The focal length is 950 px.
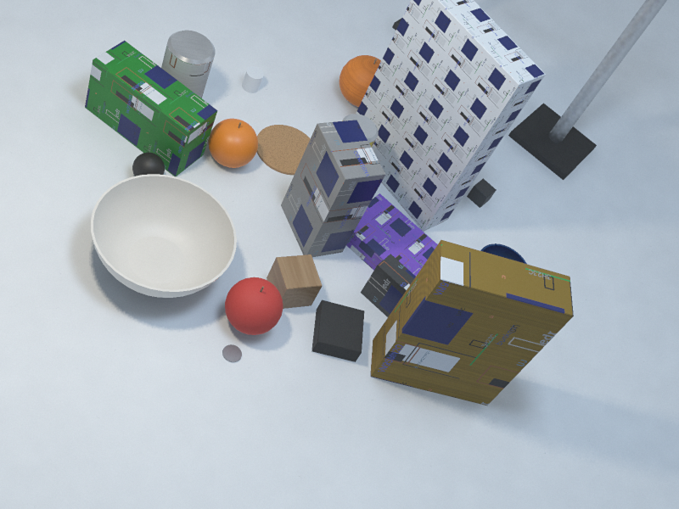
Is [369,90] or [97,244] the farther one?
[369,90]

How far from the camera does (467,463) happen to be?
1.196 meters

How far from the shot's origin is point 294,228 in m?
1.317

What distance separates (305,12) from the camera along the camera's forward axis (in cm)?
161.8

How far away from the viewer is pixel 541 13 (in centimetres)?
185.4

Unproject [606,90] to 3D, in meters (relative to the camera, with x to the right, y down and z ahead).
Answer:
(0.499, -0.307, 1.773)

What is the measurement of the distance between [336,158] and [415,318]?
0.229m

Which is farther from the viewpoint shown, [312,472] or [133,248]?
[133,248]

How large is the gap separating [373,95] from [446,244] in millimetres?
376

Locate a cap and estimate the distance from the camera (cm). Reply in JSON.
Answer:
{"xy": [252, 79], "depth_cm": 143.7}

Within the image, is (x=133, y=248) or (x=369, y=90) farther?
(x=369, y=90)

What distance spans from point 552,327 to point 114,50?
0.686 m

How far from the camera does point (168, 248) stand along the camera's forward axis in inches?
48.64

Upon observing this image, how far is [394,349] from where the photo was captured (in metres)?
1.170

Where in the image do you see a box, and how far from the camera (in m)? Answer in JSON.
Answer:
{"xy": [149, 107], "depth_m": 1.256}

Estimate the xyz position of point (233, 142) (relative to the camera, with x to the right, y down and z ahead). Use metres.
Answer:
(-0.146, -0.154, 1.308)

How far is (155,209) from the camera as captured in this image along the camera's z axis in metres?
1.241

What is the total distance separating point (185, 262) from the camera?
48.45 inches

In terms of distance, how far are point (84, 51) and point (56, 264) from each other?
0.386m

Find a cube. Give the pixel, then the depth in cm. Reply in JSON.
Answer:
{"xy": [295, 280], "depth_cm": 121.4}

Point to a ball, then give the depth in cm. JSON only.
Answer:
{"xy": [148, 165], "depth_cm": 125.9}
